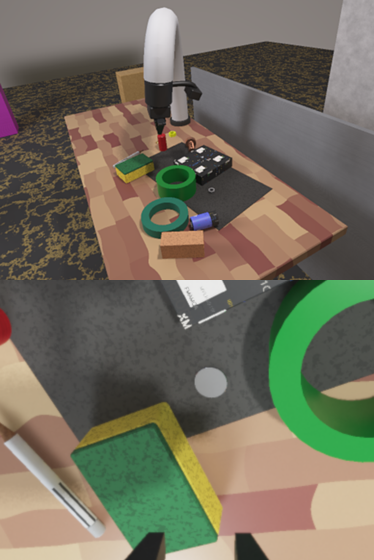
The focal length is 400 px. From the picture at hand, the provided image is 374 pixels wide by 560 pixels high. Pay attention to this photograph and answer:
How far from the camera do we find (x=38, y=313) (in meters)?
0.268

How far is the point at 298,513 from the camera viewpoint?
308 mm

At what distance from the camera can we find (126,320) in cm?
25.8

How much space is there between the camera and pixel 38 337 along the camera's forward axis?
276 millimetres

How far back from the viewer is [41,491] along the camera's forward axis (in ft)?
1.135
